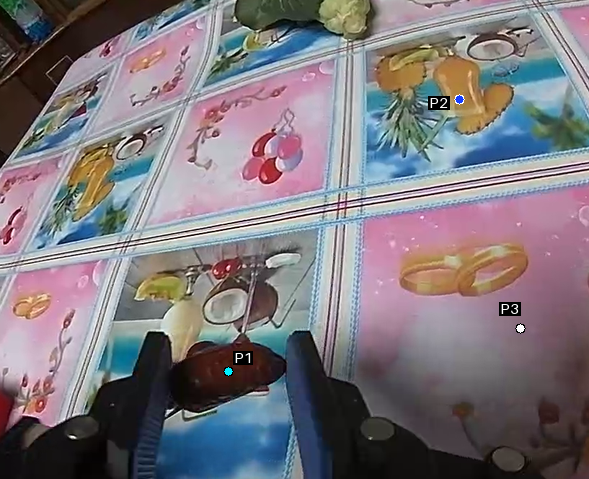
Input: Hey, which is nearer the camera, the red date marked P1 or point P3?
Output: red date marked P1
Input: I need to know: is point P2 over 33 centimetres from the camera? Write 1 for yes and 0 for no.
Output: 0
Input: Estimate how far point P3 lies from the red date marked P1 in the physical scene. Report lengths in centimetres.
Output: 10.9
